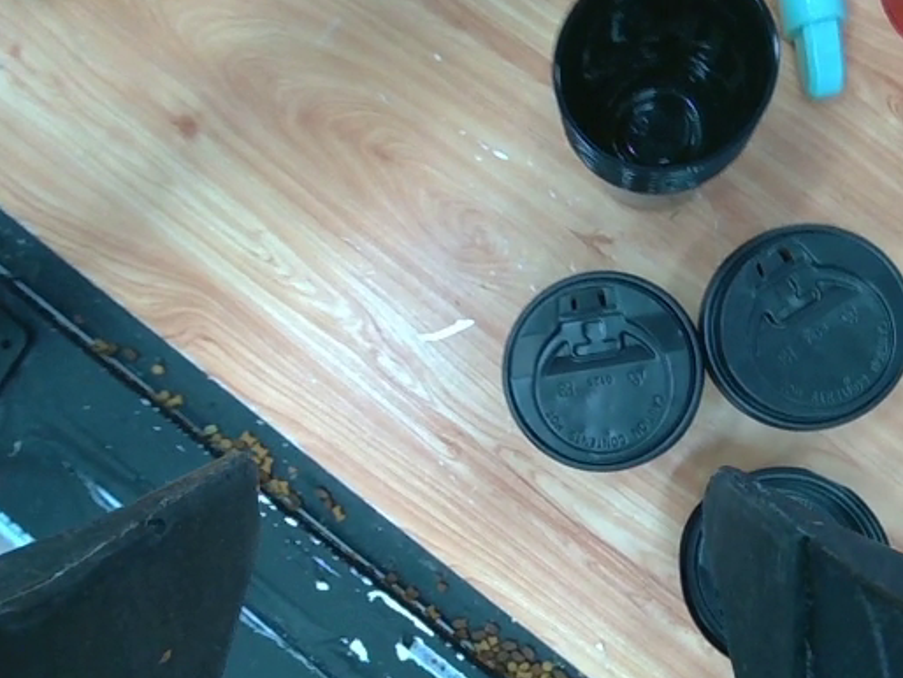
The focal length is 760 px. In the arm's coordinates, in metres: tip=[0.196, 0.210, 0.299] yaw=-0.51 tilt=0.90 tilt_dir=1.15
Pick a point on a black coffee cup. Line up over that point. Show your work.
Black coffee cup: at (668, 43)
Going straight down, the gripper lands at: (549, 429)
Gap right in the picture ≈ 0.056 m
Gap up in the picture ≈ 0.180 m
Picture right, in the arm's axes = (cos(yaw), sin(yaw)) = (cos(-0.51), sin(-0.51)) = (0.873, -0.488)
Picture up, in the arm's axes = (-sin(yaw), cos(yaw)) = (0.488, 0.873)
Move = gap right × picture right + gap up × picture up = 0.056 × (0.873, -0.488) + 0.180 × (0.488, 0.873) = (0.137, 0.130) m
Target = tip + move = (0.196, 0.210) + (0.137, 0.130) = (0.333, 0.340) m
Length of the move = √(0.137² + 0.130²) = 0.189 m
Lined up before moving (within 0.02 m)? 0.189 ≥ 0.02, so no
